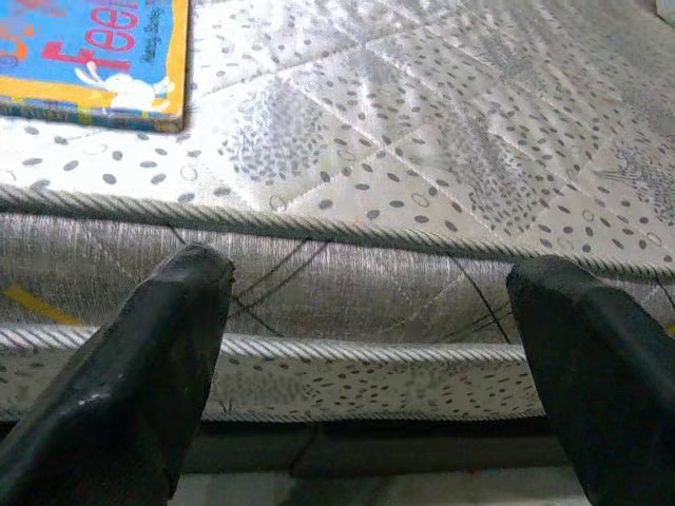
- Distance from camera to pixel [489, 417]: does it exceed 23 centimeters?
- Yes.
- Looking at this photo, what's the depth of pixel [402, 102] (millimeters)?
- 323 millimeters.
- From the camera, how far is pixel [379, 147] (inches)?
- 11.1 inches.
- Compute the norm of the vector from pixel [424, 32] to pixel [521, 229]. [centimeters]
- 25.1 centimeters.
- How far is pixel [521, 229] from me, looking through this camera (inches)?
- 10.5 inches.
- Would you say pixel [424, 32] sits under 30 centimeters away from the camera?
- No.
